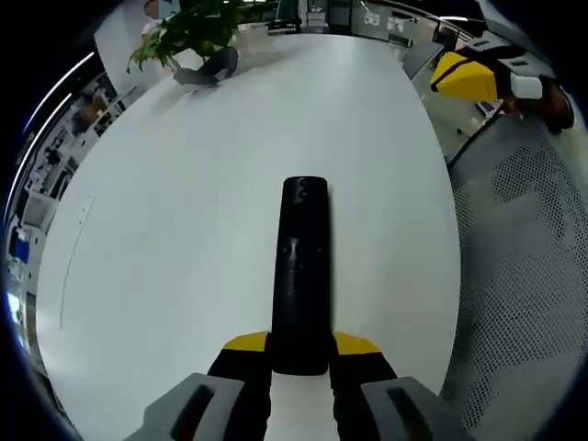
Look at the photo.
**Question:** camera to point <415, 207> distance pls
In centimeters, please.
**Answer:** around 16.3 cm

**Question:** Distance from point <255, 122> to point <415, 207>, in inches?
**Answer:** around 8.8 in

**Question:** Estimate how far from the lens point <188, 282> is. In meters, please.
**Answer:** around 0.145 m

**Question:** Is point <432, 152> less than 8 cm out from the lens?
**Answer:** no

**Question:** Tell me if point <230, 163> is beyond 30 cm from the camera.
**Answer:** no

